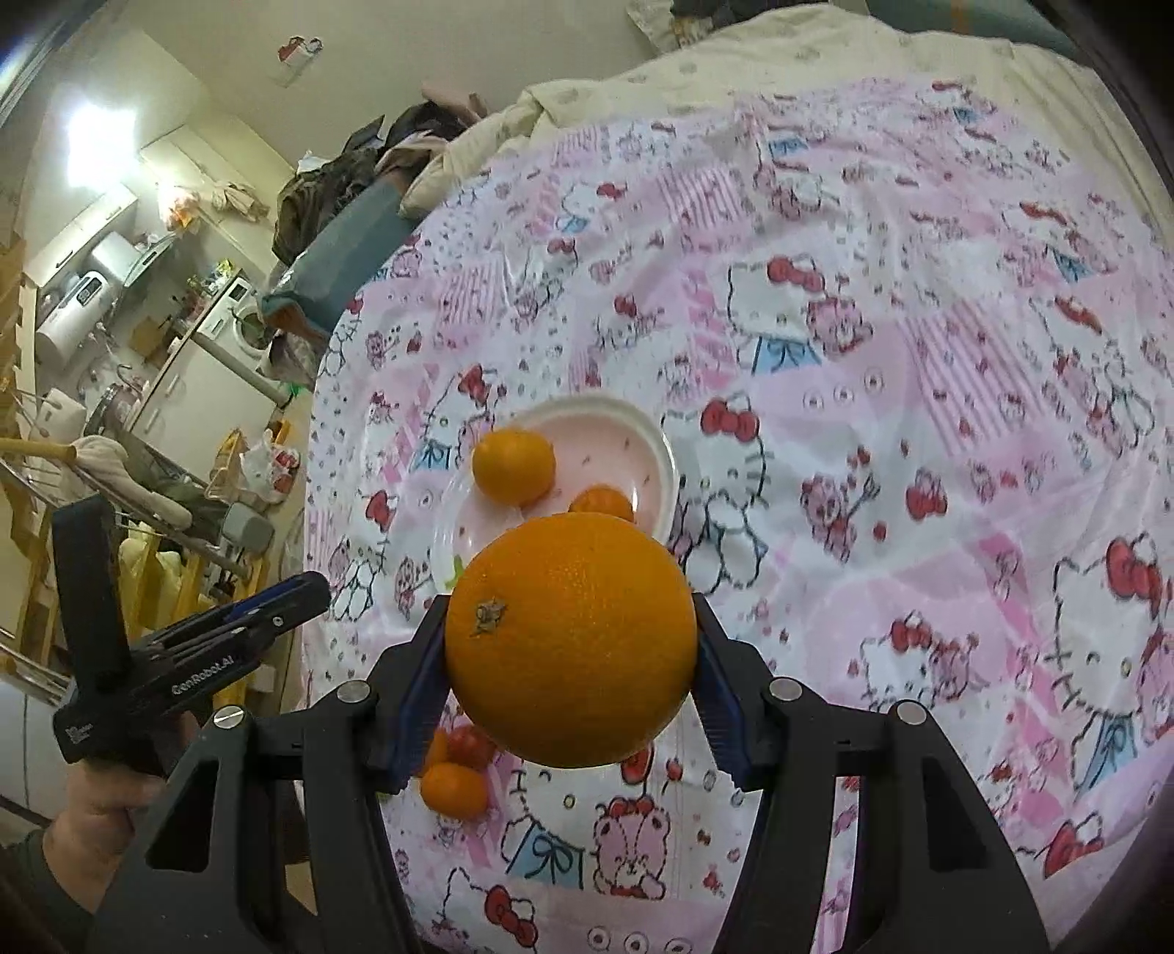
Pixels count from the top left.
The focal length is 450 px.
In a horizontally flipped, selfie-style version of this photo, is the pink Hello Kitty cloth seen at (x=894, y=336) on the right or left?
left
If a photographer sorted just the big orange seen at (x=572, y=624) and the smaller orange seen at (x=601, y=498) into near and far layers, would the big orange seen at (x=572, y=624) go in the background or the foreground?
the foreground
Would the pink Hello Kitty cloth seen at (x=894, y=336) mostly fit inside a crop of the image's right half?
yes
